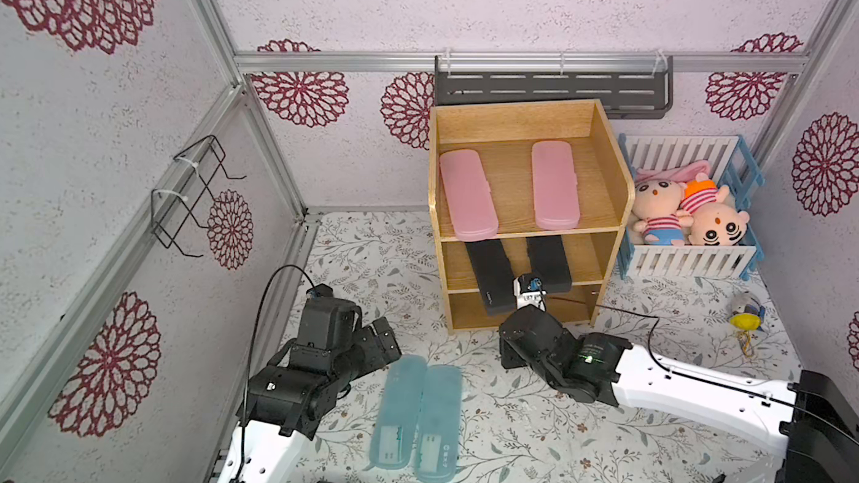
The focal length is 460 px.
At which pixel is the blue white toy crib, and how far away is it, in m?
(730, 161), 1.155 m
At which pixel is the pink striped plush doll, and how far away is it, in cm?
(658, 196), 105.1 cm
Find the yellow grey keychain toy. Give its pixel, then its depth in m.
(750, 319), 0.974 m
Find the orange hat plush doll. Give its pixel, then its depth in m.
(703, 210), 1.061 m
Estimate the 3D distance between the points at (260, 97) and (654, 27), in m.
0.86
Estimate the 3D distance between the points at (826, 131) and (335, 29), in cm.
102.1
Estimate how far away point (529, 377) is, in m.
0.94
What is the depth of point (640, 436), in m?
0.86
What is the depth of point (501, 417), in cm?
88.6
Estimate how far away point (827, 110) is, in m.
0.94
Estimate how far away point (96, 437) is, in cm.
64.6
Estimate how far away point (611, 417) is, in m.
0.89
